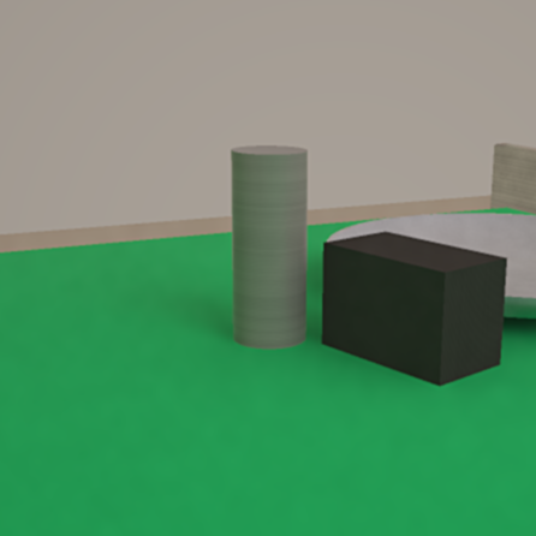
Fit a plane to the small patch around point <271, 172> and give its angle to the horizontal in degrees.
approximately 90 deg

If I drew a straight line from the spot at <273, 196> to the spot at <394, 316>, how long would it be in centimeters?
approximately 6.5 cm

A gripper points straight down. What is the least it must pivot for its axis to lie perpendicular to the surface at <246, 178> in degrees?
approximately 90 deg

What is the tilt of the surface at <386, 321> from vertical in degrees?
approximately 0 deg

